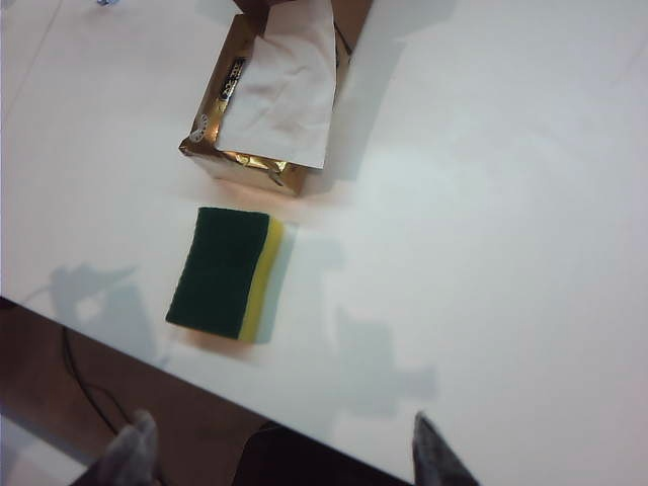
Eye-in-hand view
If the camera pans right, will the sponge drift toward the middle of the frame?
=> no
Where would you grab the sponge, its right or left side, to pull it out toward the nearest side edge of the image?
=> left
